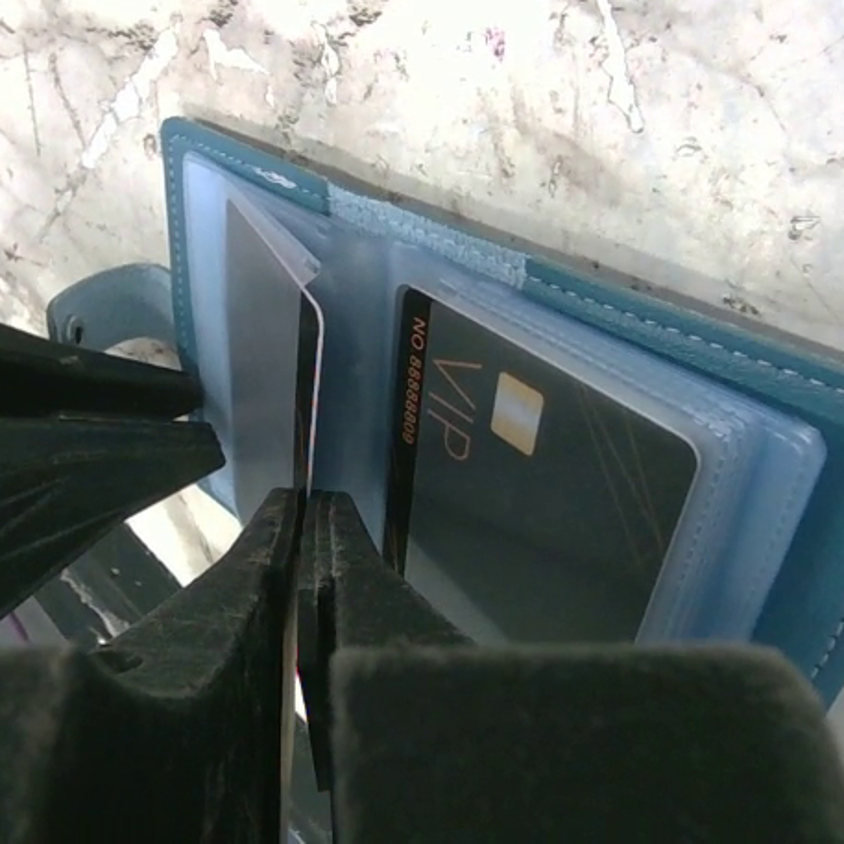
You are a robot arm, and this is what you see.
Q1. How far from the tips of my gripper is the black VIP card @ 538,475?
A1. 47 mm

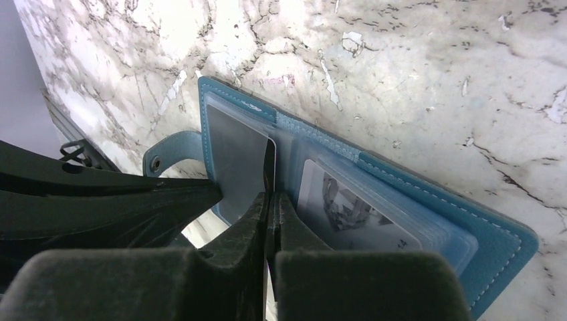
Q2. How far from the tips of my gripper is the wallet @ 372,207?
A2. 56 mm

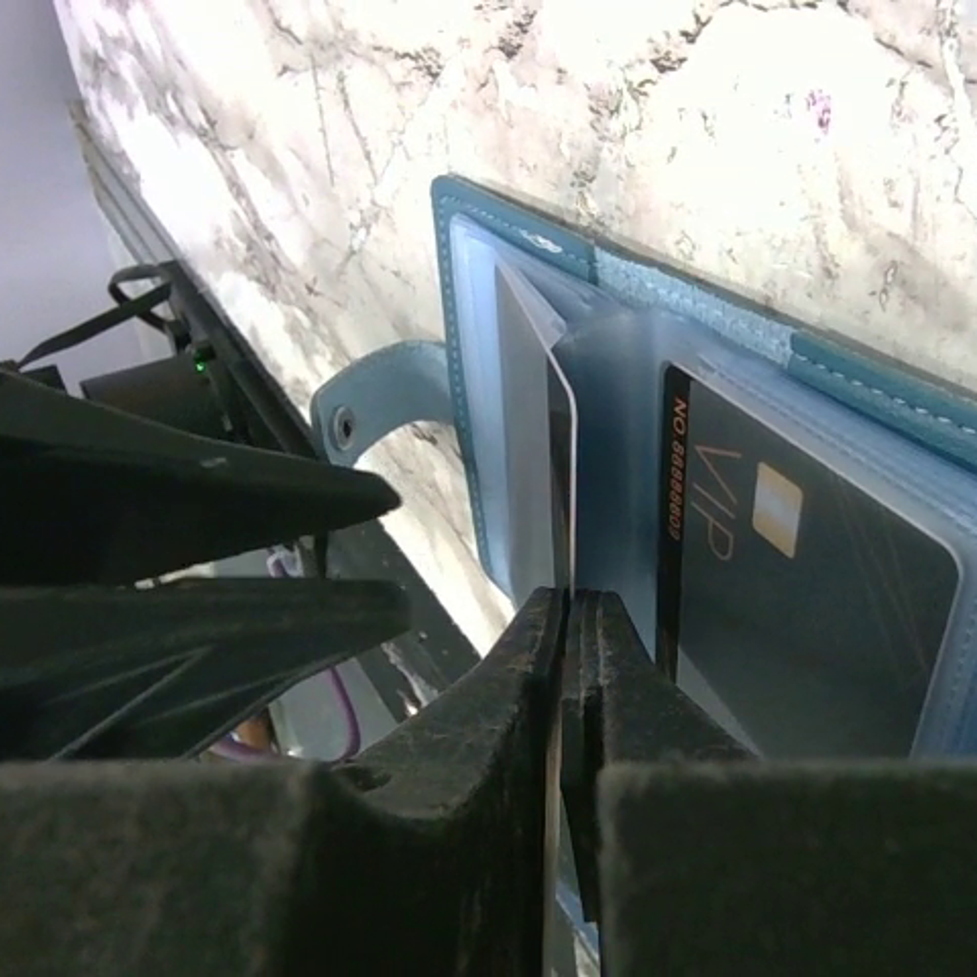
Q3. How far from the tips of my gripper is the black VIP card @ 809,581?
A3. 49 mm

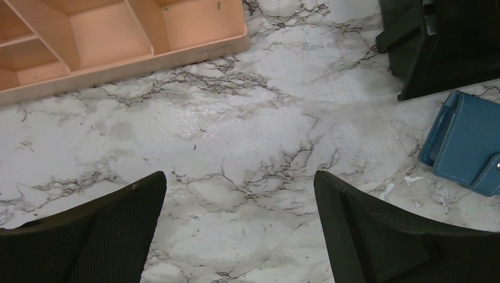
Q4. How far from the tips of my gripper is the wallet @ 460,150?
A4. 207 mm

